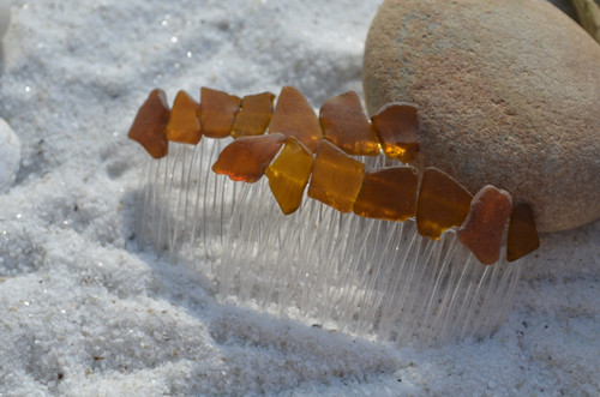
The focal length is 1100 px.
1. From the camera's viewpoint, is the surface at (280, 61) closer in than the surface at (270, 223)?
No
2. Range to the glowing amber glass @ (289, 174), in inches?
10.5 inches
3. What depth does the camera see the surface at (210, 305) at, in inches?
11.0 inches
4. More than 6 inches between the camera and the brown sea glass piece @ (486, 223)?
Yes
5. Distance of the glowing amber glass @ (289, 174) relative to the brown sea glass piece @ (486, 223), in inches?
1.9 inches
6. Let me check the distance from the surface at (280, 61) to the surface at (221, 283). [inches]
3.0 inches
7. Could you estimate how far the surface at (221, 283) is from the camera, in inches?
11.1 inches
